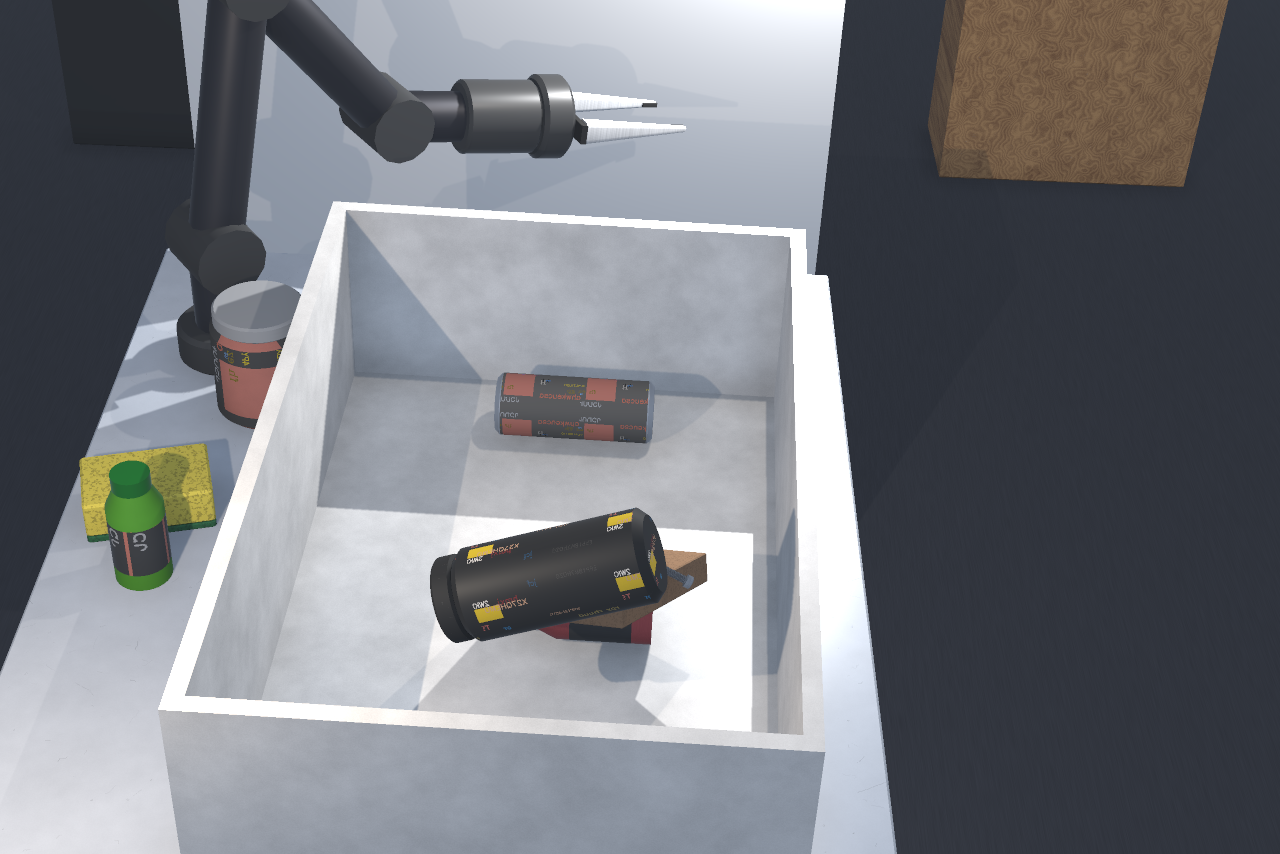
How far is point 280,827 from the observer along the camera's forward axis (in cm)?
121.8

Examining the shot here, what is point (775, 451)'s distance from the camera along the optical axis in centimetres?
164.9

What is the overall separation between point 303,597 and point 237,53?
44.7 cm

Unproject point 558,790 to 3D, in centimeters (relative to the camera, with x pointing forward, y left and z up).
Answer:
(118.5, 5.0, -22.3)

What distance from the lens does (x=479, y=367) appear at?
5.639ft

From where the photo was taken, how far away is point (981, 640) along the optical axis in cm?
250.0

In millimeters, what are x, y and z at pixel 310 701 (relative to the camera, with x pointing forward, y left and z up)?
(1401, 239, -199)

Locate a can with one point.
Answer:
(574, 407)

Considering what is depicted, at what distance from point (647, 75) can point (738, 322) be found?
414mm

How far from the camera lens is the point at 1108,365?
3.011 m

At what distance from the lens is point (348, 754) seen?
46.24 inches

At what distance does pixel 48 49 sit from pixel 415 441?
2392 millimetres

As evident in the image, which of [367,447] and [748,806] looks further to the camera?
[367,447]

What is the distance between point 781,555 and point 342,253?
45.6 centimetres

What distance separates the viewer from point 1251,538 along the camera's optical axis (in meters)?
2.687

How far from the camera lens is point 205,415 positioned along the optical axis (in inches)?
65.89

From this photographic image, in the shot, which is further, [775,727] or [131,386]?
[131,386]

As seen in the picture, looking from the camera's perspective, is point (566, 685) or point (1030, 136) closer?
point (566, 685)
